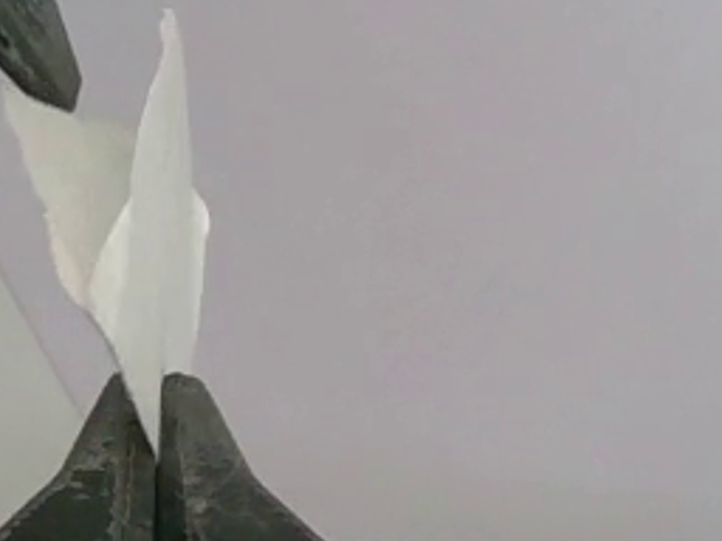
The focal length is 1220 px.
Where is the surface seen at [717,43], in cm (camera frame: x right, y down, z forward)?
(17.6, -11.5, 64.6)

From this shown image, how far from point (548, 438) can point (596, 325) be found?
6.5cm

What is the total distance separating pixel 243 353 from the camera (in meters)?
0.72

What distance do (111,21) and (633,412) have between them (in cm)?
39.1

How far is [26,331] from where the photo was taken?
0.76m

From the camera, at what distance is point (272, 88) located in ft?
2.37

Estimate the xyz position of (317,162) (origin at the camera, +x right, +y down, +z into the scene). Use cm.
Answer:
(-2.8, -6.3, 71.3)

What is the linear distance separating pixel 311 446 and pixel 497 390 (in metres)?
0.11

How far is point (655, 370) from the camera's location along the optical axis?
2.138 ft

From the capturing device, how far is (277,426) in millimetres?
717

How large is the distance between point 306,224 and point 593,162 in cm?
16.4

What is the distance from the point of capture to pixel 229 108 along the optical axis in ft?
2.40

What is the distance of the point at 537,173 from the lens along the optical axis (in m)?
0.67

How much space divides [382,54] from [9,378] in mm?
292

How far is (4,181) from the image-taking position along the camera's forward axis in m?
0.79

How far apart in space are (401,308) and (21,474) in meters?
0.23

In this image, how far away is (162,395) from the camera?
12.9cm

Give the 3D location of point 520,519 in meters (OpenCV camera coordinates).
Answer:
(0.082, 0.133, 0.671)
